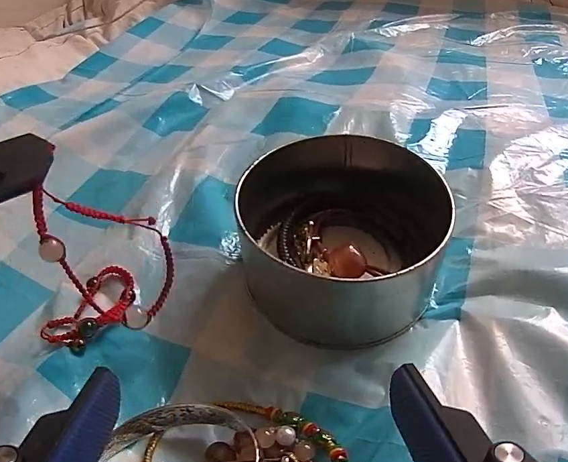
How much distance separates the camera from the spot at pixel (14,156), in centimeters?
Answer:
11.9 cm
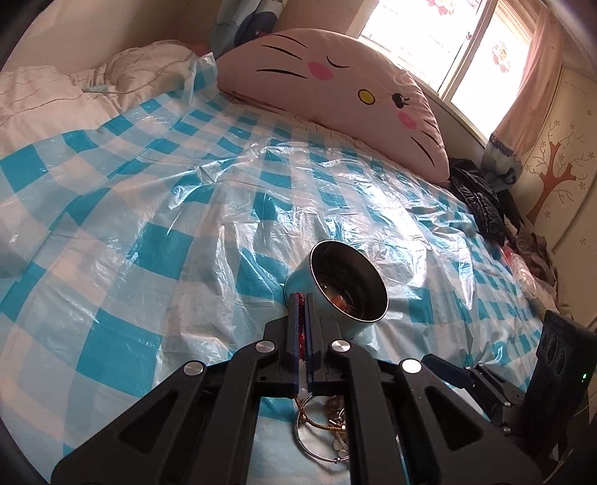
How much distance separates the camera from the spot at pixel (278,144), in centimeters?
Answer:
55.0 cm
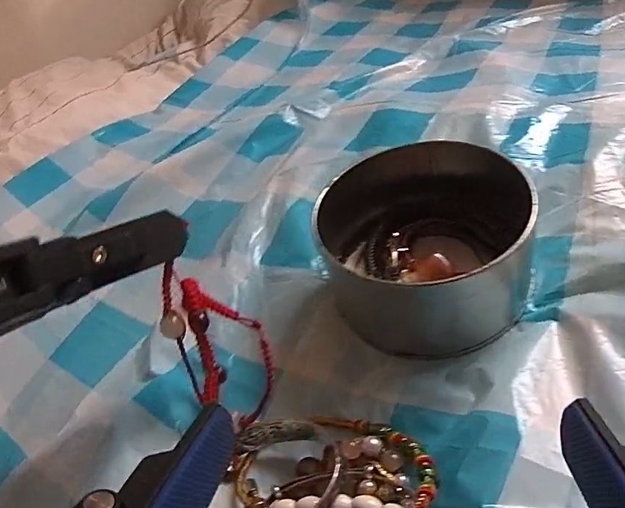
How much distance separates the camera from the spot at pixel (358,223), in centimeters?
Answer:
23.0 cm
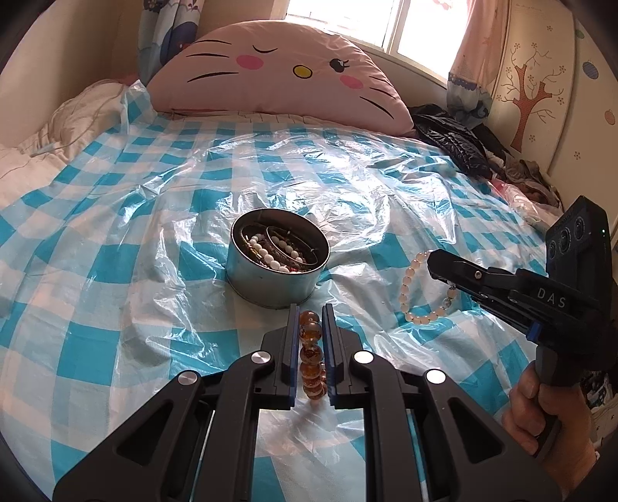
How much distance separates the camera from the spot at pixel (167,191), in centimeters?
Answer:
30.1 cm
